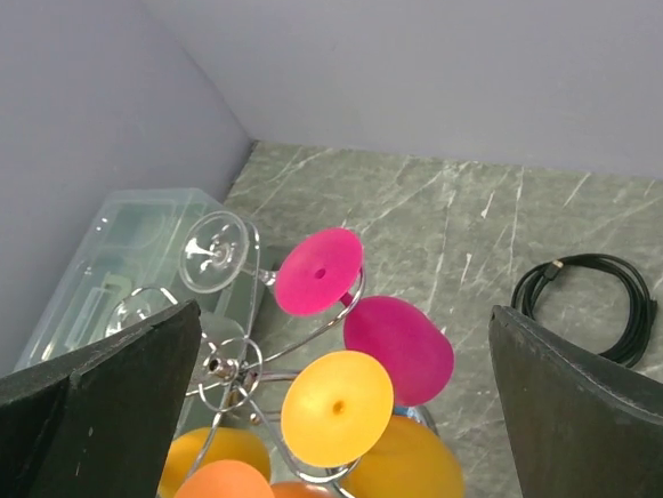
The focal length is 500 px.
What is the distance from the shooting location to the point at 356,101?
0.78m

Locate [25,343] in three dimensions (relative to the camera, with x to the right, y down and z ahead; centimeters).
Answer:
(-44.3, 13.7, 74.0)

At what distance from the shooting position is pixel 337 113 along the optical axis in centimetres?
83.6

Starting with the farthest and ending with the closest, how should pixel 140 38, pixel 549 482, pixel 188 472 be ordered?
pixel 140 38 → pixel 188 472 → pixel 549 482

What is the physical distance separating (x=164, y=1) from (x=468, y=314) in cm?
66.2

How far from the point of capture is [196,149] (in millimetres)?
938

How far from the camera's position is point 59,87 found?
719 mm

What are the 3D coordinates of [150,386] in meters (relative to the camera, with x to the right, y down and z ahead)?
(-0.042, 0.032, 0.118)

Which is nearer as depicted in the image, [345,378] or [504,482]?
[345,378]

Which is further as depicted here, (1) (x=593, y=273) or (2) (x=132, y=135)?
(2) (x=132, y=135)

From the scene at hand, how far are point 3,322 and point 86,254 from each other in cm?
15.1

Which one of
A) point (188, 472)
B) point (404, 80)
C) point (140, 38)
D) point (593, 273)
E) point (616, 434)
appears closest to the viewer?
point (616, 434)

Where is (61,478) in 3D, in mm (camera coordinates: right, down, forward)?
(-45, 38, 84)

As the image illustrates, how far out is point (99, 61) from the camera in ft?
2.49

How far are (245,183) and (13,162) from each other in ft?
1.28

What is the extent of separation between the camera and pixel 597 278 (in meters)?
0.60

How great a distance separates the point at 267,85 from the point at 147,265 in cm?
39.3

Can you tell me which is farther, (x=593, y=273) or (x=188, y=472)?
(x=593, y=273)

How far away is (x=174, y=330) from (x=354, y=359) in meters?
0.21

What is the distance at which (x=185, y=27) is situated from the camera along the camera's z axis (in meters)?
0.82

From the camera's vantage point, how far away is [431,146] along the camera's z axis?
0.79 metres

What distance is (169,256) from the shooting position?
25.15 inches

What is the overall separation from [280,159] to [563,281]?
0.57m
